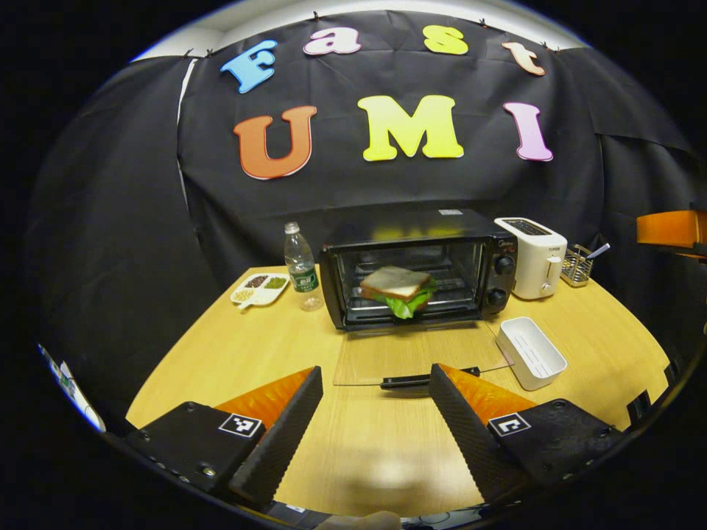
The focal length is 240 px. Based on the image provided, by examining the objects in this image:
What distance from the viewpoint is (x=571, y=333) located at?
288 millimetres

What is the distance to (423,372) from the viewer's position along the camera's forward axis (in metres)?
0.326

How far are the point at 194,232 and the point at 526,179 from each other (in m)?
1.301

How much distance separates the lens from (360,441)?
0.225m

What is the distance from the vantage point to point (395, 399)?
0.288m

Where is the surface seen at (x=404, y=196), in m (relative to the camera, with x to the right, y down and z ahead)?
(0.169, -0.266, 0.751)

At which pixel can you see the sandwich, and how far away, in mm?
[398,288], 415 mm

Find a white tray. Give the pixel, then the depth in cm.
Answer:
[531, 352], 28.4 cm

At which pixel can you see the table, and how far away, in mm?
[219, 353], 407 mm

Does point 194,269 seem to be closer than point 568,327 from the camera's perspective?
No

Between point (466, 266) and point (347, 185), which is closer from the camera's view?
point (466, 266)

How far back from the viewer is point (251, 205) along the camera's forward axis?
0.789 m

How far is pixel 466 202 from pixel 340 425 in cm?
80.8

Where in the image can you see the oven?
(418,266)

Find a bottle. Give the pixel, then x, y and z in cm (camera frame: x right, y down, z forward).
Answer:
[300, 266], at (-11.4, 0.4, 49.7)

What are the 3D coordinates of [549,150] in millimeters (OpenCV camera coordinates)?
(736, -520, 558)

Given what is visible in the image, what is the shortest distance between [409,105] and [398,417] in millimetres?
967

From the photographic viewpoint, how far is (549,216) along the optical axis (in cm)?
68.0

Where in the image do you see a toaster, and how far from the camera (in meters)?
(537, 257), 0.367 meters

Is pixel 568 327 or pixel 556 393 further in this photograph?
pixel 568 327

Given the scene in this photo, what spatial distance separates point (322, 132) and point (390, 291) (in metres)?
0.661

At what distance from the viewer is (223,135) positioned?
671mm

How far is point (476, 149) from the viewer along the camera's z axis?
663mm
